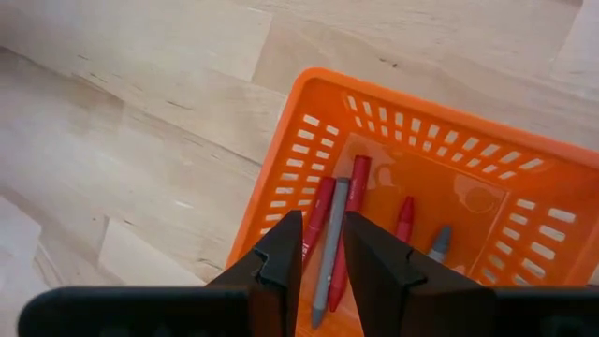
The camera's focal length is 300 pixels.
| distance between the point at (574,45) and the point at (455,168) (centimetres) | 7.4 |
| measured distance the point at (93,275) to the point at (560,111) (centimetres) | 33.5 |
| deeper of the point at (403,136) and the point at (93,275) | point at (93,275) |
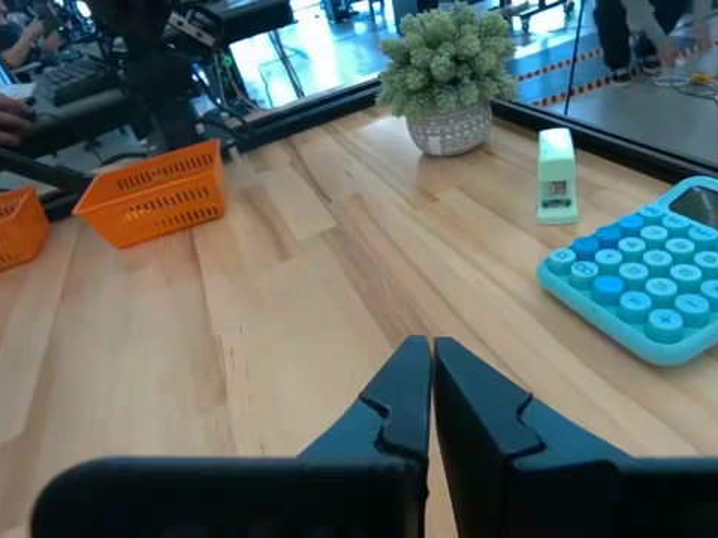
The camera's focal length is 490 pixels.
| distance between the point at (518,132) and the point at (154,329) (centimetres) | 43.3 |
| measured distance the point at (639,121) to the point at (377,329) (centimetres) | 267.7 |
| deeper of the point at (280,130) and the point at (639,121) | point at (639,121) |
